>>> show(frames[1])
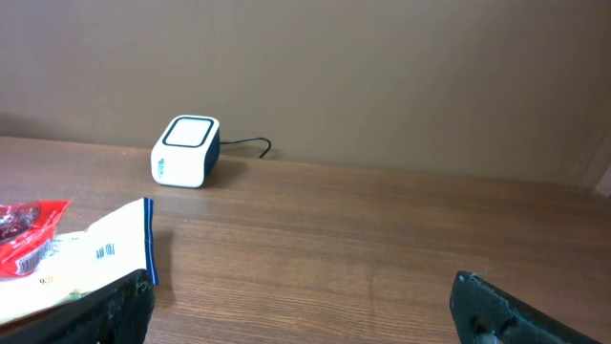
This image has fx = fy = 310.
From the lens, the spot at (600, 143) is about 56.9 centimeters away.
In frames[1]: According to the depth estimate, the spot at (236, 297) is 31.6 centimeters from the camera.
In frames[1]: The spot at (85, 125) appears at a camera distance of 65.5 centimeters.
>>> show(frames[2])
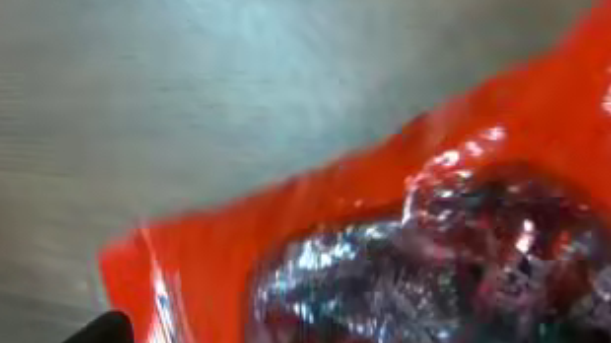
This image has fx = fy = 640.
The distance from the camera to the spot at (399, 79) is 13.8 centimeters.
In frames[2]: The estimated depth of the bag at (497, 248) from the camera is 11.3 centimeters.
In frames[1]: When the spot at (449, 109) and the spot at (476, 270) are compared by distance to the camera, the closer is the spot at (476, 270).
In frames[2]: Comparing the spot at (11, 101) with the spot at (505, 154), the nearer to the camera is the spot at (505, 154).
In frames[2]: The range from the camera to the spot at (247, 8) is 15.6 centimeters.
